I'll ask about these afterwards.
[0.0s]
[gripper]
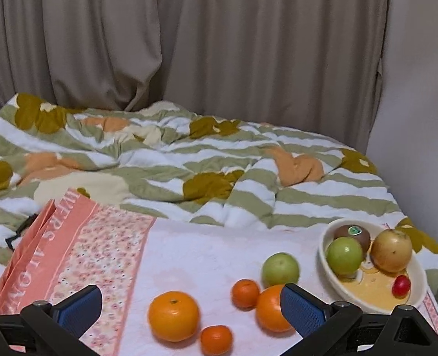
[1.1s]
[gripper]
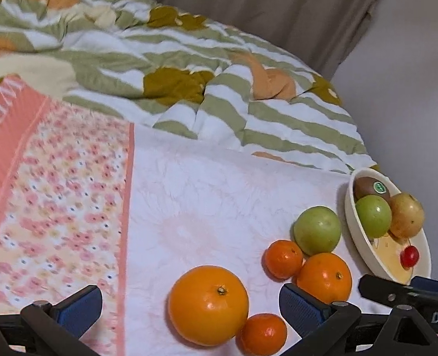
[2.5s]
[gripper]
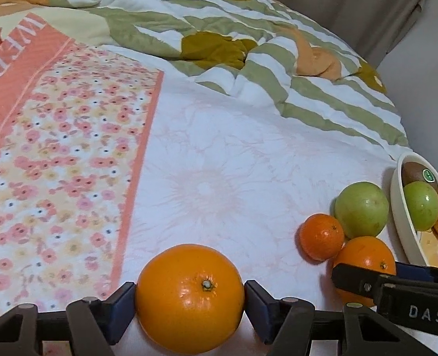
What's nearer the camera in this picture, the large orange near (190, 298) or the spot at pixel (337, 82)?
The large orange near (190, 298)
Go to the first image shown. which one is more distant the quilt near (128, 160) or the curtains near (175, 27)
The curtains
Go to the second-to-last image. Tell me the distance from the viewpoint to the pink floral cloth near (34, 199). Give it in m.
About 0.21 m
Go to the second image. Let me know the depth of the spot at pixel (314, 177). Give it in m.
About 0.40 m
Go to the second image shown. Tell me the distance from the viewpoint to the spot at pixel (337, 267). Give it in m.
About 0.25 m
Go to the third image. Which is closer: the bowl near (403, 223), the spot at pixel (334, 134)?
The bowl near (403, 223)
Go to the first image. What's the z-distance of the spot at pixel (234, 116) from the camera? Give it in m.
About 1.56 m
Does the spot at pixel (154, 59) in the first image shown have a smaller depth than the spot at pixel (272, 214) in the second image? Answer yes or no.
No
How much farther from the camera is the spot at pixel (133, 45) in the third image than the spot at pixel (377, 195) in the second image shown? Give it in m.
0.19 m
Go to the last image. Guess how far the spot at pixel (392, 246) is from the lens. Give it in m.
About 0.28 m
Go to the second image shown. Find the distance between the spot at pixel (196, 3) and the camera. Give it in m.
About 1.19 m
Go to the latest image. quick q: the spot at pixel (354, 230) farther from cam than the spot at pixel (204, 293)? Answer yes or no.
Yes
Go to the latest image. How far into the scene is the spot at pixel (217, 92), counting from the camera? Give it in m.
About 0.32 m
